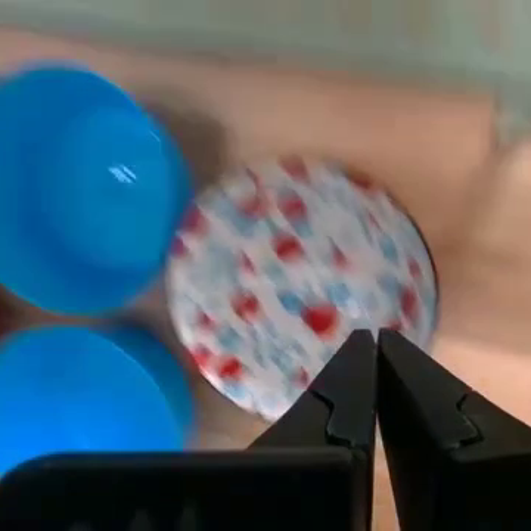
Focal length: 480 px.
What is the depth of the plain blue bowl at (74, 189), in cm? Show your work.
Real size: about 12.0 cm
Opposite edges: (17, 295), (111, 85)
Size in the image = sqrt((111 - 17)^2 + (295 - 85)^2) = 230 px
Depth = focal length * real size / size in the image = 480 * 12.0 / 230 = 25.0 cm
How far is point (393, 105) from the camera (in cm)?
24.3
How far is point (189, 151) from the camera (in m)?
0.267
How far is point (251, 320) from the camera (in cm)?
22.8
